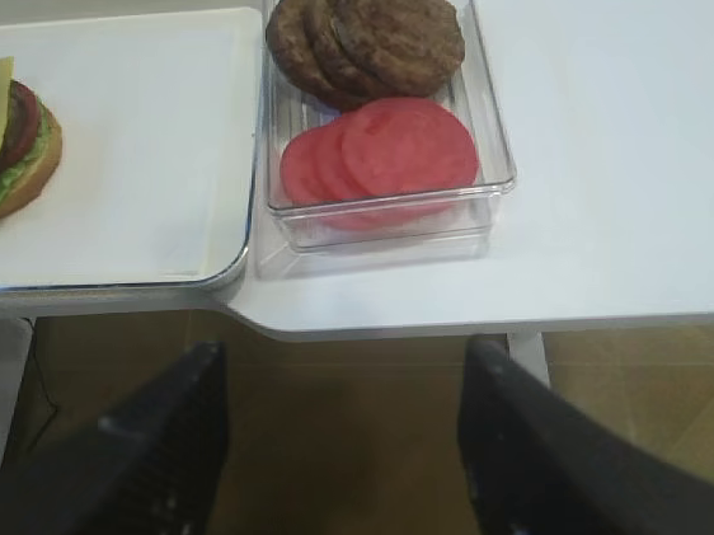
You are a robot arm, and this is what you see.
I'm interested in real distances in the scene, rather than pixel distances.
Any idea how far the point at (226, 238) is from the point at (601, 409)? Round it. 98 cm.
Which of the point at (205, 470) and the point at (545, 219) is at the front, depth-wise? The point at (205, 470).
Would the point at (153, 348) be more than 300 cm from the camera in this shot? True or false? False.
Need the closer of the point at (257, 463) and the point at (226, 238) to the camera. The point at (226, 238).
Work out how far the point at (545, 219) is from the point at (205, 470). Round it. 30 cm.
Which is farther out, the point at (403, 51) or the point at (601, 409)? The point at (601, 409).
